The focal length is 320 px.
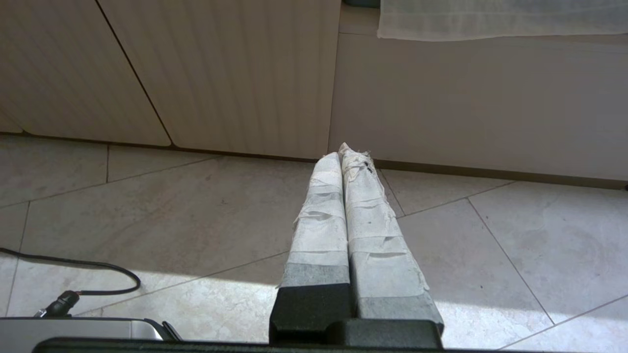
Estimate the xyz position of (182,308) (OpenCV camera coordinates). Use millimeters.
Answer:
(-289, 284, 678)

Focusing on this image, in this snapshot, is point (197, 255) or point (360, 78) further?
point (197, 255)

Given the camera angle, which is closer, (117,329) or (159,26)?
(117,329)

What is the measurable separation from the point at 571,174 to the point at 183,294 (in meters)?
1.057

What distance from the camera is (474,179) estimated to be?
913mm

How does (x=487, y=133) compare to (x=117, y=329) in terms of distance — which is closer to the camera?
(x=117, y=329)

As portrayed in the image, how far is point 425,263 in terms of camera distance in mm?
762

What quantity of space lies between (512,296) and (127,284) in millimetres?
880

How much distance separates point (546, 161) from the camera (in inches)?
32.52

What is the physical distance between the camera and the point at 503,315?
68.7 centimetres

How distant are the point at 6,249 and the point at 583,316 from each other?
1.346 m

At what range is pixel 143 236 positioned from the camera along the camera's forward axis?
0.772 m

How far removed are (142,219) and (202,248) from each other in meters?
0.189

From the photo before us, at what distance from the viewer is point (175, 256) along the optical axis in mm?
746

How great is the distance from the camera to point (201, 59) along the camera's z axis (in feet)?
2.043

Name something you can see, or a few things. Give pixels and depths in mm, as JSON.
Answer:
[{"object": "tiles", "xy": [196, 215], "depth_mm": 810}, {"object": "cabinet", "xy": [235, 74], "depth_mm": 649}]

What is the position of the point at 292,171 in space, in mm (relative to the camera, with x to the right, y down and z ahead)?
(-66, -19, 899)

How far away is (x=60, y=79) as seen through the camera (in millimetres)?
699
